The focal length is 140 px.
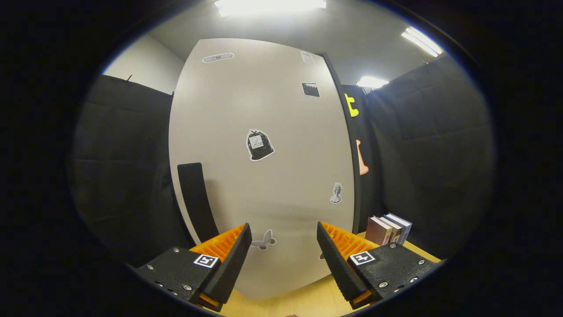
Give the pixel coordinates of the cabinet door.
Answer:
(263,154)

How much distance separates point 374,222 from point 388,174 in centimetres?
60.9

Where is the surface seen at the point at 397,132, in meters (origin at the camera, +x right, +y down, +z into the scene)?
(0.833, -0.268, 0.804)

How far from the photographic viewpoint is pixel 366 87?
3.473 ft

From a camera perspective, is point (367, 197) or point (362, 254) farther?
point (367, 197)

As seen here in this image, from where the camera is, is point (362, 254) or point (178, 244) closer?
point (362, 254)

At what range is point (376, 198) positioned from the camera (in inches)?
37.98

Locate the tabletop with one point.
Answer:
(303,301)

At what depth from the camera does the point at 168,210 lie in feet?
2.33

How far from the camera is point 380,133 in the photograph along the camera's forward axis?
95.6 cm

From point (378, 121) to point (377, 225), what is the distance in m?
0.95

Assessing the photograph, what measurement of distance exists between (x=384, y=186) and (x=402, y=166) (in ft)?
0.79

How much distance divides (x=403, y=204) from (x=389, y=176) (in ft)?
0.92

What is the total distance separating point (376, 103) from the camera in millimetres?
950

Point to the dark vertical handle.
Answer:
(196,200)

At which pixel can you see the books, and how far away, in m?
(389, 229), 0.388 m

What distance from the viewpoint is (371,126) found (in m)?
1.03

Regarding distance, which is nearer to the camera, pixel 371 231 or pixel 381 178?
pixel 371 231

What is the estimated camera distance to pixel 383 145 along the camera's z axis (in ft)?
3.07

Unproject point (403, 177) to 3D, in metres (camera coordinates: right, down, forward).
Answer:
(0.848, 0.110, 0.774)

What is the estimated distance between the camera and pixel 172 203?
0.76 m
